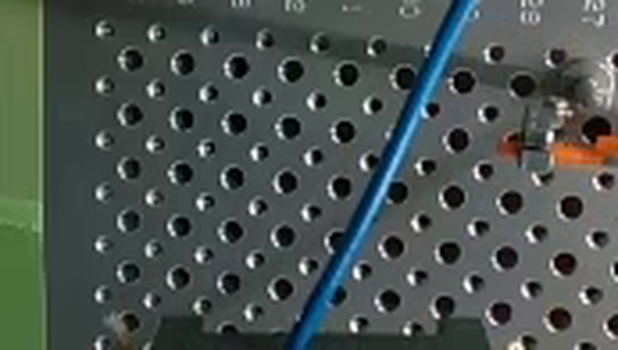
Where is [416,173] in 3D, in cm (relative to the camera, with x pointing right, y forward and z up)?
(3.8, 37.7, 0.1)

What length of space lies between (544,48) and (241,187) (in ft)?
0.384

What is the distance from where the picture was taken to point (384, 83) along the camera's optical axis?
37.4 cm

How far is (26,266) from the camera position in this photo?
0.415m

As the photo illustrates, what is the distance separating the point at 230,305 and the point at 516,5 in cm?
14.9

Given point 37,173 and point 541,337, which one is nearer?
point 541,337

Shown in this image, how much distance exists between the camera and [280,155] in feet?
1.269

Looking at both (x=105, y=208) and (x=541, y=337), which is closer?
(x=541, y=337)

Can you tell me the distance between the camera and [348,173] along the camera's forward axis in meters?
0.382

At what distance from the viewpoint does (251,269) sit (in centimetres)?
39.6

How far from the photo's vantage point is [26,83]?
0.403m

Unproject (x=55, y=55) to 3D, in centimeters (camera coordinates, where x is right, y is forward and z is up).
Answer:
(-9.3, 39.9, 4.4)

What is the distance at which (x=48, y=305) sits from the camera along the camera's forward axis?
1.364 feet

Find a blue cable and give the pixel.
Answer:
(412, 119)

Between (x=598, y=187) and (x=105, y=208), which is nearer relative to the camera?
(x=598, y=187)

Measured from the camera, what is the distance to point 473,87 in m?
0.368

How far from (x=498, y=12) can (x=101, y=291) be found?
7.09 inches

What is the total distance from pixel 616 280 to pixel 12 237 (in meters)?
0.225
